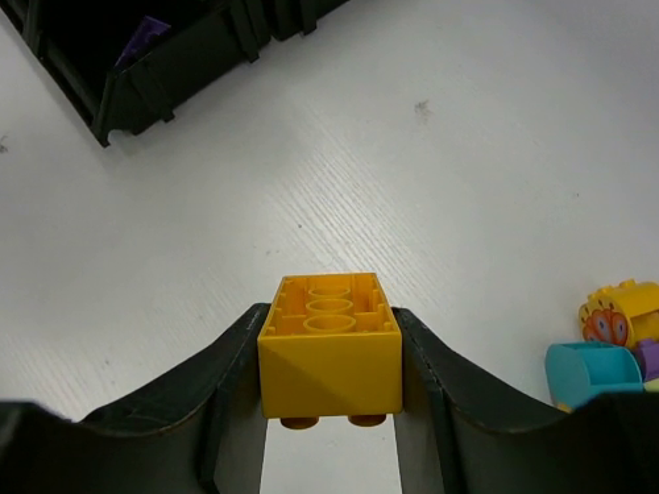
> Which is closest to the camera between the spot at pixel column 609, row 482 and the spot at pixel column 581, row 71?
The spot at pixel column 609, row 482.
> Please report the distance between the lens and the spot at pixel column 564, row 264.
Approx. 386 mm.
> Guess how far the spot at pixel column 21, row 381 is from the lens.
Approx. 369 mm.
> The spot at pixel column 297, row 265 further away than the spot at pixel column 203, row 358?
Yes.
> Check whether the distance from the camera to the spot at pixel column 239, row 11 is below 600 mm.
Yes.
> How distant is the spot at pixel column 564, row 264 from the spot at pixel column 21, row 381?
Approx. 405 mm.
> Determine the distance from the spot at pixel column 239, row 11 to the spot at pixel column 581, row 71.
Approx. 293 mm.
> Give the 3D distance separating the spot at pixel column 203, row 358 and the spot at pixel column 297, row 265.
Approx. 291 mm.
